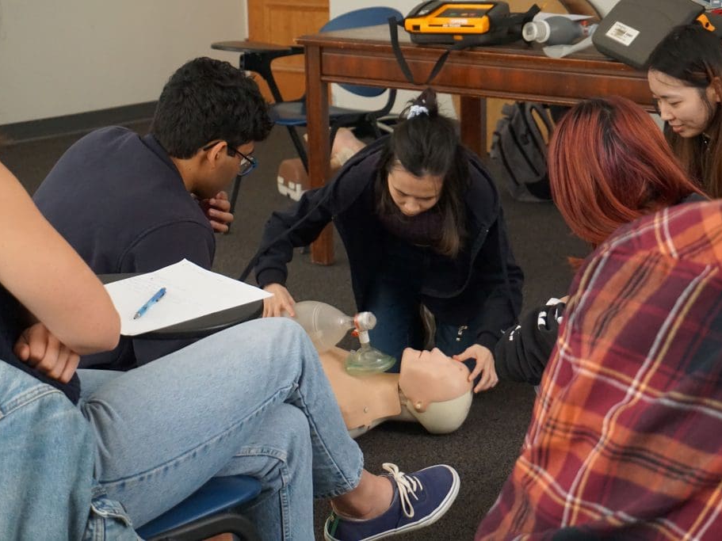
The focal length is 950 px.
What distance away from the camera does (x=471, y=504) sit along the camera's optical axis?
1.82m

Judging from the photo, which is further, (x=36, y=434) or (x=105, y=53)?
(x=105, y=53)

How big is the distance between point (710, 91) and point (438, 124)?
2.04ft

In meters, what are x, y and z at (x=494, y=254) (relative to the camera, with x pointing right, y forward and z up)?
(0.30, 2.12, 0.04)

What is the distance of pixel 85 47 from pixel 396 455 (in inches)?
151

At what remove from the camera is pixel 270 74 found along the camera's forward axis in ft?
11.8

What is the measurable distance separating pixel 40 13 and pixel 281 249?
341 centimetres

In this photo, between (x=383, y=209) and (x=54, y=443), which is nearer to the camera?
(x=54, y=443)

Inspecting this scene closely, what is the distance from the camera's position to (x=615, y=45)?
7.61 feet

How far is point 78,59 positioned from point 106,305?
445 cm

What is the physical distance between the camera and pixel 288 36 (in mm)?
5660

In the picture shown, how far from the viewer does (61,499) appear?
92cm

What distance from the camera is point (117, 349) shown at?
1.61m

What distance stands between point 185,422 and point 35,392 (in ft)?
0.73

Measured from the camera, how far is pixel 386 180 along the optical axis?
2.05 metres

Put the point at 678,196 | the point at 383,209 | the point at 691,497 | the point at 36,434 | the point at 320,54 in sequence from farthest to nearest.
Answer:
1. the point at 320,54
2. the point at 383,209
3. the point at 678,196
4. the point at 36,434
5. the point at 691,497

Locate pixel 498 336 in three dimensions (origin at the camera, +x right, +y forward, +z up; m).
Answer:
(0.30, 2.04, -0.14)

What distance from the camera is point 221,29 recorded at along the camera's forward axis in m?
5.76

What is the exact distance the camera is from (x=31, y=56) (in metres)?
4.93

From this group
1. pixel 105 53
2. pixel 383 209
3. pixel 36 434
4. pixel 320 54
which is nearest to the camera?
pixel 36 434

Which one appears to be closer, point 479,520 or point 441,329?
point 479,520

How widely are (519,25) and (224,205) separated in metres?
1.09

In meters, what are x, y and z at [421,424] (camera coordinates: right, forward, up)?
(0.14, 2.13, -0.35)
